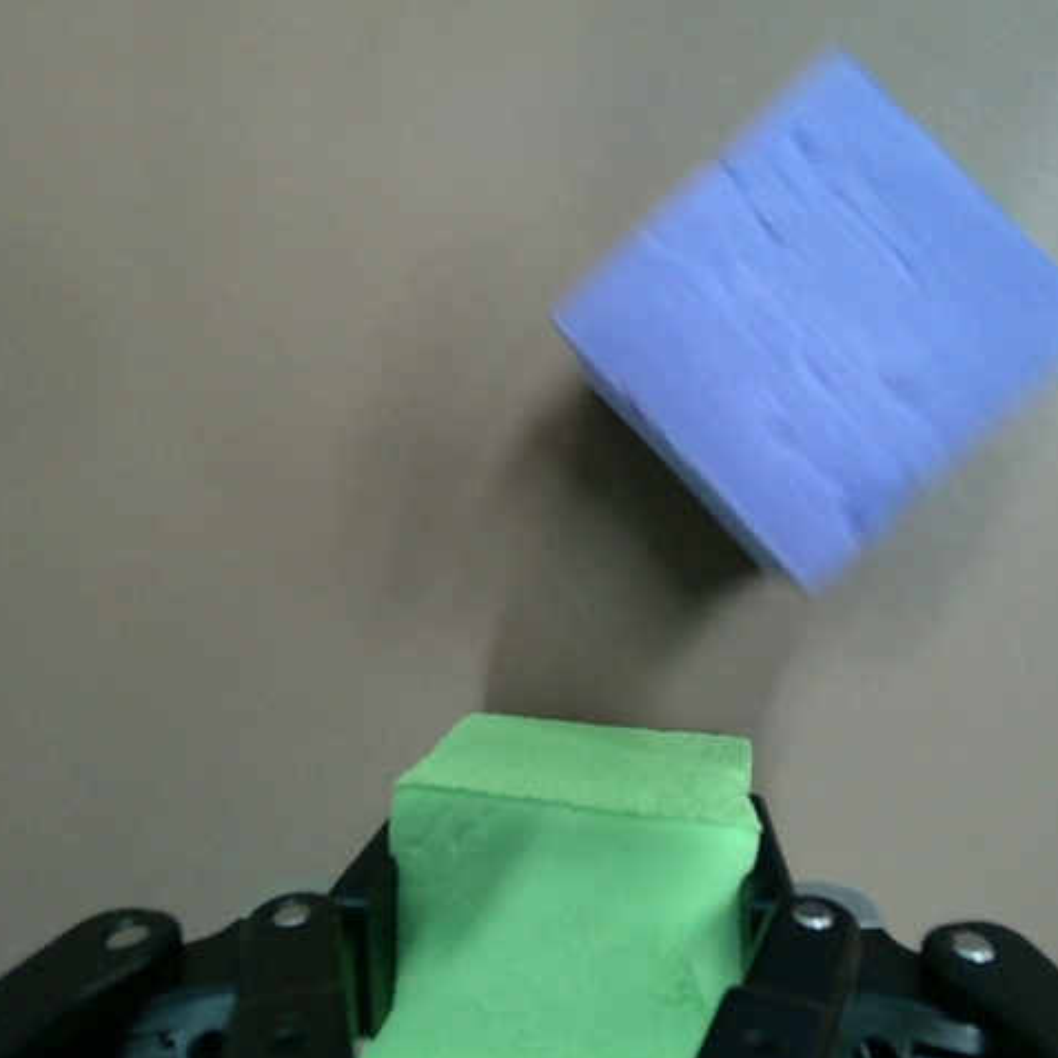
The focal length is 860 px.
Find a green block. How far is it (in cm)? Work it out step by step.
Pixel: (573, 855)
Edges: (400, 886), (740, 917)
Apparent span = sqrt((740 - 400)^2 + (917 - 886)^2) = 341 px
Physical span: about 5.2 cm
Distance = focal length * physical span / apparent span = 860 * 5.2 / 341 = 13.1 cm
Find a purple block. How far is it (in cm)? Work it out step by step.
Pixel: (819, 322)
Edges: (673, 464), (970, 184)
Apparent span = sqrt((970 - 673)^2 + (464 - 184)^2) = 408 px
Physical span: about 6.1 cm
Distance = focal length * physical span / apparent span = 860 * 6.1 / 408 = 12.9 cm
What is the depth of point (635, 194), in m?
0.191
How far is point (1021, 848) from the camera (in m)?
0.189
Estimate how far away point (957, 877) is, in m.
0.190
